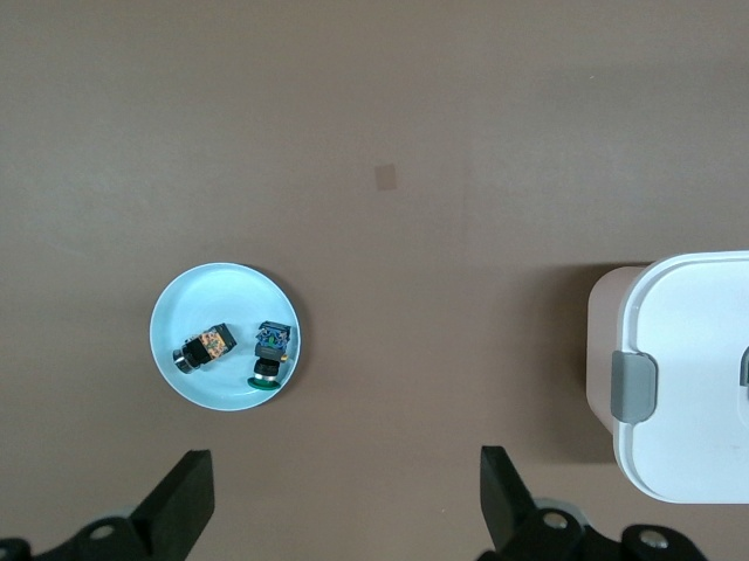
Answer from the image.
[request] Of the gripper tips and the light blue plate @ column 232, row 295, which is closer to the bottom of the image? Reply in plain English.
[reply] The gripper tips are closer to the bottom edge than the light blue plate @ column 232, row 295.
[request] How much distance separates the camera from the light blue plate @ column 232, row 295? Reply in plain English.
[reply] The light blue plate has a depth from the camera of 562 mm.
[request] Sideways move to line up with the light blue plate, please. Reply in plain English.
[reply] For the fingers to line up with the light blue plate, the hand should shift 171 mm to the left.
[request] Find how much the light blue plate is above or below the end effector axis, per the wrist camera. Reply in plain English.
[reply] Viewed through the wrist-mounted camera, the light blue plate is displaced vertically from the gripper's boresight by 15 mm up.
